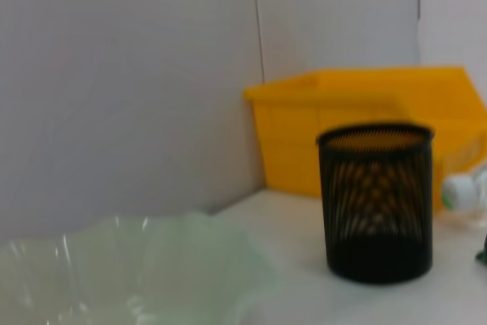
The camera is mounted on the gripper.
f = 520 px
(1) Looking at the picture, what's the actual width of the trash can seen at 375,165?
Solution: I'd estimate 7.5cm.
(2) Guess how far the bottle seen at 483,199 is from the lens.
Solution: Its depth is about 44.6cm.
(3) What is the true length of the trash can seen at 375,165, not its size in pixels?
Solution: I'd put the trash can seen at 375,165 at 12.4cm.
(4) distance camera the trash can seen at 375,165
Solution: 33.9cm from the camera.
